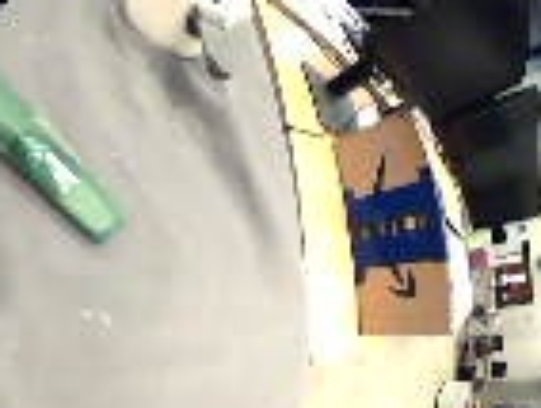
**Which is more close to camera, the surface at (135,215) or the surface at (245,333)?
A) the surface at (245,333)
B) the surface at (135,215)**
B)

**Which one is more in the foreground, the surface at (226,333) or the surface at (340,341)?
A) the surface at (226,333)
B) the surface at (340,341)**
A)

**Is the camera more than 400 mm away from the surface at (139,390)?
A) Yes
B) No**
B)

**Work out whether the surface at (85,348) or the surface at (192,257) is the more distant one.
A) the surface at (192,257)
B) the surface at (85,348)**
A)

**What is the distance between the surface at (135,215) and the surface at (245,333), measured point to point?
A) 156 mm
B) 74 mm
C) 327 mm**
A)

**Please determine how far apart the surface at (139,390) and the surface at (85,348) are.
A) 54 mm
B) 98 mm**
A)

